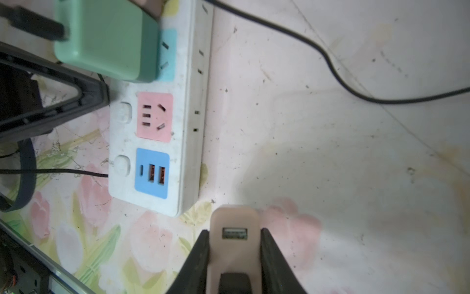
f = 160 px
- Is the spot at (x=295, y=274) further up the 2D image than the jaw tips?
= no
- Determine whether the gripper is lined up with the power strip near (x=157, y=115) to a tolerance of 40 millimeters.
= no
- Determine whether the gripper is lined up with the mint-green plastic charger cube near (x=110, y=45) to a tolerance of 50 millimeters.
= no
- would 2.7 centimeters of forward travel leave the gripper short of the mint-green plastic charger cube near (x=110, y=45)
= yes
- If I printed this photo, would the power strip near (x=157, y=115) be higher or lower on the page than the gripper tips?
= higher
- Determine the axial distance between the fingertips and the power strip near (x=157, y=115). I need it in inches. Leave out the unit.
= 2.3
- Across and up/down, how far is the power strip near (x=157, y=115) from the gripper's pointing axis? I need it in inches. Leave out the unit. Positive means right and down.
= (-2.3, -2.0)
